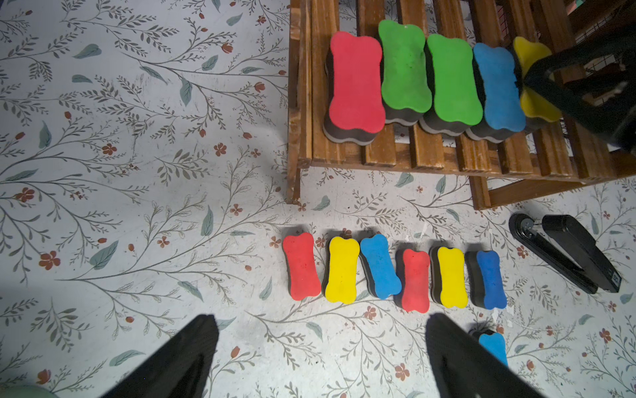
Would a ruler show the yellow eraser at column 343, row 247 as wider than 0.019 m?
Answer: Yes.
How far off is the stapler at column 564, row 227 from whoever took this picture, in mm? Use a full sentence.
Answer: Measured from the camera, the stapler at column 564, row 227 is 287 mm away.
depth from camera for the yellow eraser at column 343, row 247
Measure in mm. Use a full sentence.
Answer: The depth of the yellow eraser at column 343, row 247 is 274 mm.
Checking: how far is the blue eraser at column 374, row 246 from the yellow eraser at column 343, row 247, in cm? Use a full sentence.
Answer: In the real scene, the blue eraser at column 374, row 246 and the yellow eraser at column 343, row 247 are separated by 4.1 cm, point to point.
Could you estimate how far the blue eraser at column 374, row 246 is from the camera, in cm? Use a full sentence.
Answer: The distance from the camera to the blue eraser at column 374, row 246 is 28.1 cm.
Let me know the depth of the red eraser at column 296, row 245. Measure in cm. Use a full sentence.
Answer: The red eraser at column 296, row 245 appears at a camera distance of 26.4 cm.
